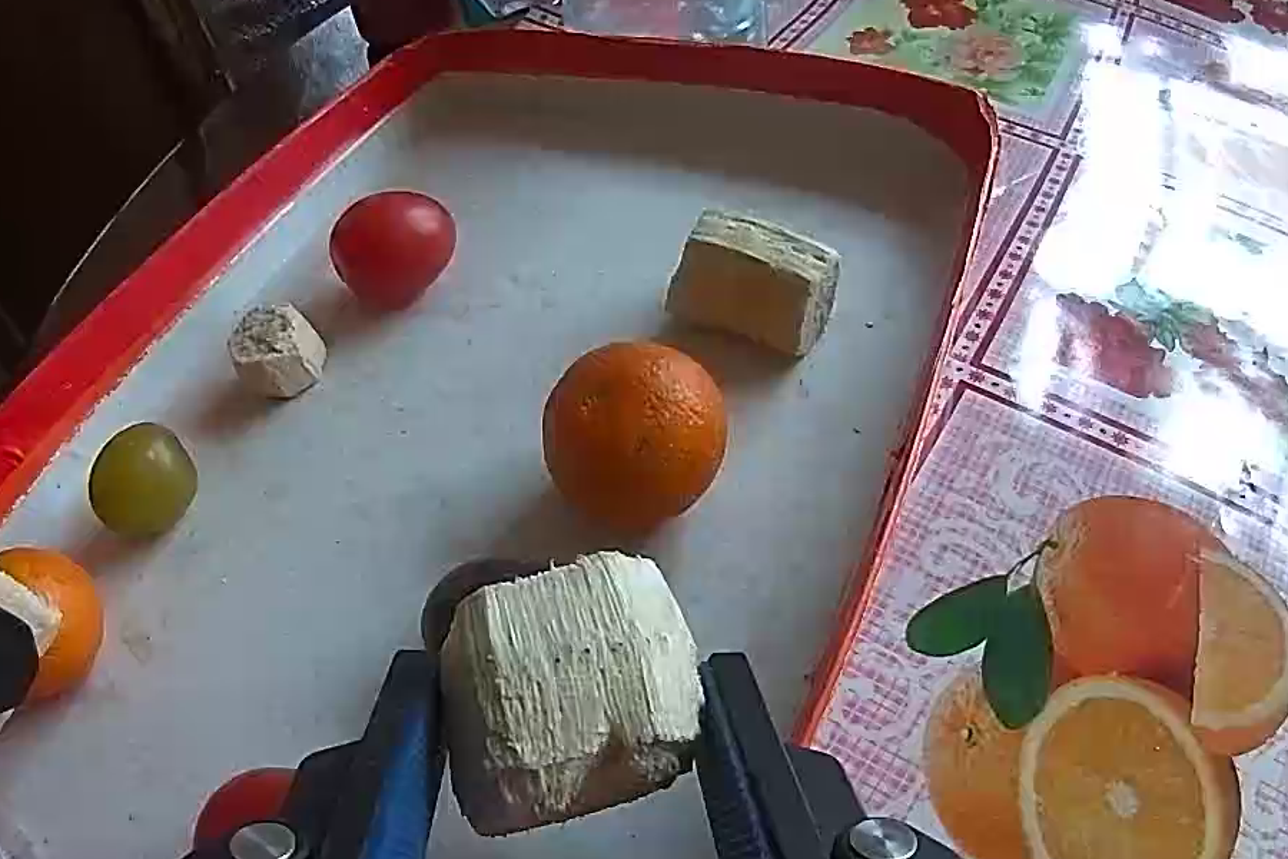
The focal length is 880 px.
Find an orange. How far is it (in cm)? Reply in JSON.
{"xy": [633, 434], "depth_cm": 15.9}
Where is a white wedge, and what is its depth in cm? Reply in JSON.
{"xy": [571, 693], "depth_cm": 9.9}
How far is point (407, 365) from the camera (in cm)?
22.2
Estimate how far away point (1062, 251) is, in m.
0.21
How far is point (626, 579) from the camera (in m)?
0.11
